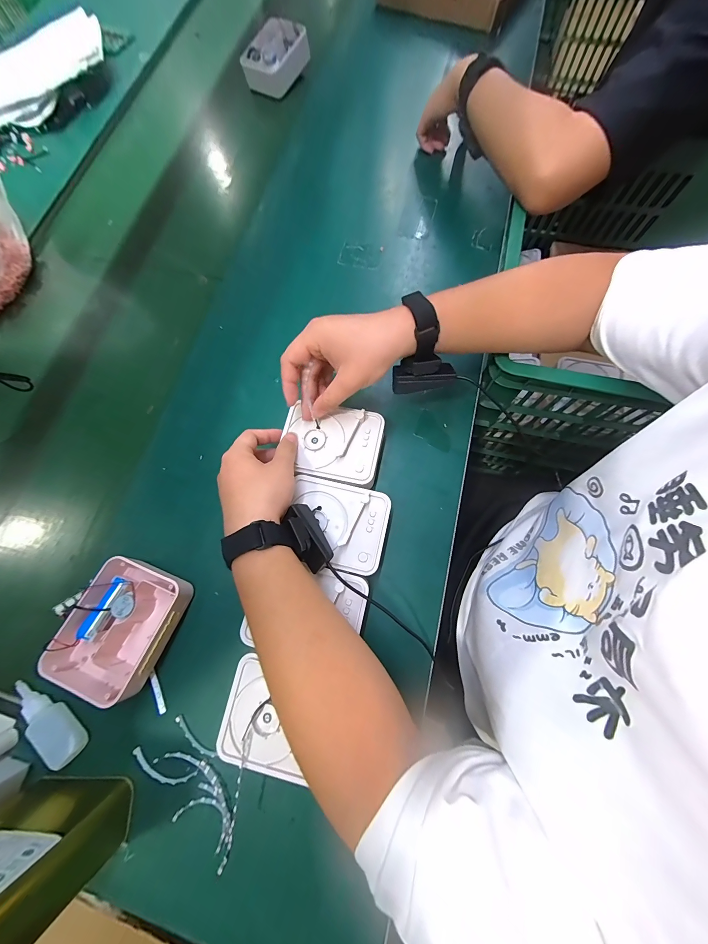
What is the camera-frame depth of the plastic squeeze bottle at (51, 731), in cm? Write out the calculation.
Edge pixels: (15, 683), (74, 758)
Actual size across the line of sight ~ 10.6 cm
Size in the image = sqrt((74 - 15)**2 + (758 - 683)**2) = 95 px
Focal length ~ 310 px
Depth = focal length * actual size / size in the image = 310 * 10.6 / 95 = 34.6 cm
